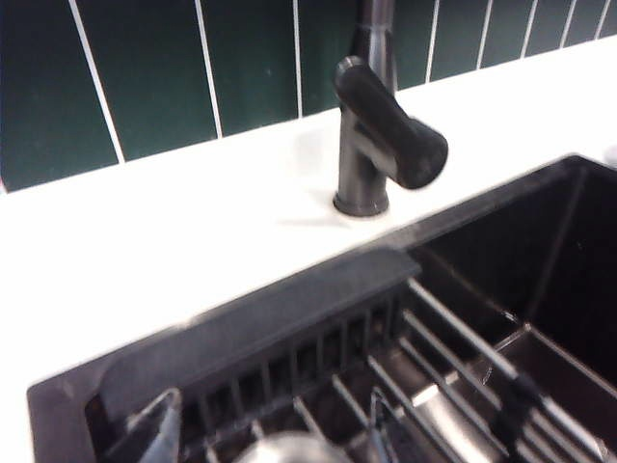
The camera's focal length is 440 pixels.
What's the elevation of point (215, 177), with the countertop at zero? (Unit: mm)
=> 29
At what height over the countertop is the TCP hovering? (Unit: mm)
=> 125
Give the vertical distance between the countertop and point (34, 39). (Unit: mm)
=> 142
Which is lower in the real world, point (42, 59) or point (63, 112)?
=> point (63, 112)
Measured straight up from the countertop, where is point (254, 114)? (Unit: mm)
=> 67
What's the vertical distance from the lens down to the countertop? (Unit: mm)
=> 213
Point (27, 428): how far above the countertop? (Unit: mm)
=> 0
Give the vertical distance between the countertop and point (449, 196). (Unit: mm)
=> 0
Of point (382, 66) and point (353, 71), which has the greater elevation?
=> point (353, 71)
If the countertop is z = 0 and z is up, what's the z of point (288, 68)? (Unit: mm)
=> 98
